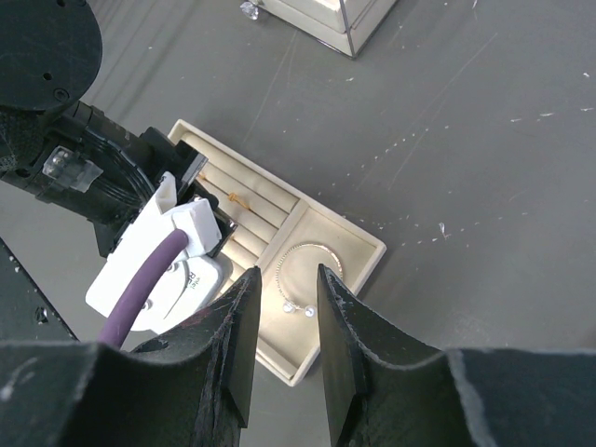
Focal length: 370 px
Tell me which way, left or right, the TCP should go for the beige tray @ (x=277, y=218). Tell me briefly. I'm going with left.
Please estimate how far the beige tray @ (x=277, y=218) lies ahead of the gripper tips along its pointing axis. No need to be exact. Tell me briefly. 5 inches along the approach axis.
